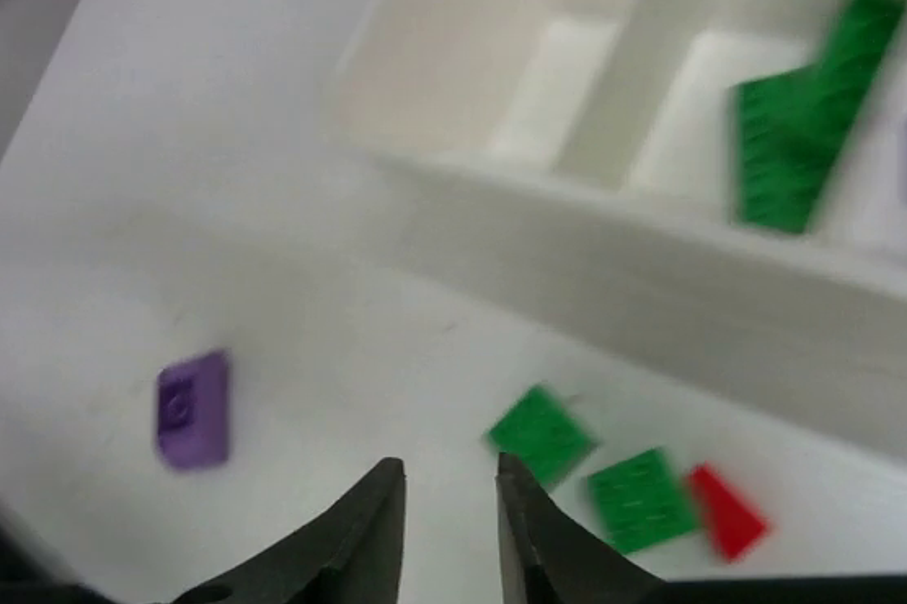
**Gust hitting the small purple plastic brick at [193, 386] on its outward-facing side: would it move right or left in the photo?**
right

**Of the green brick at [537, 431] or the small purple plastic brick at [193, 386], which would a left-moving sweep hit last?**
the small purple plastic brick

